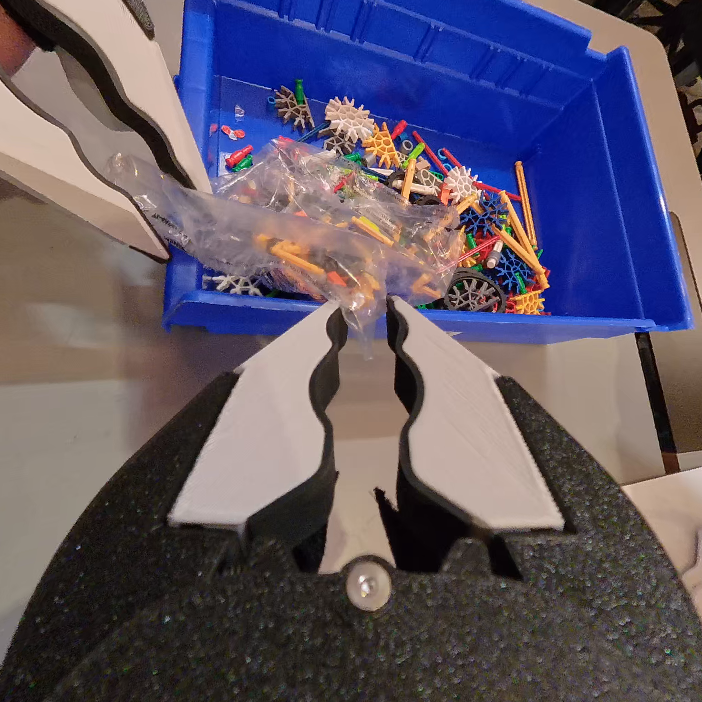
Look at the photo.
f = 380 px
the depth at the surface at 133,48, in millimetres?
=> 136 mm
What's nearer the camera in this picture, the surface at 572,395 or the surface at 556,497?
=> the surface at 556,497
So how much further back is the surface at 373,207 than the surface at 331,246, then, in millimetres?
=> 52 mm
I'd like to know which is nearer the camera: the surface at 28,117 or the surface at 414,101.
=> the surface at 28,117
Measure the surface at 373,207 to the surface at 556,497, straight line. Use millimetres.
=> 152 mm
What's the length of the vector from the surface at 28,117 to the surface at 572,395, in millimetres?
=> 359 mm
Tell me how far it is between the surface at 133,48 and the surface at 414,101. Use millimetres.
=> 221 mm
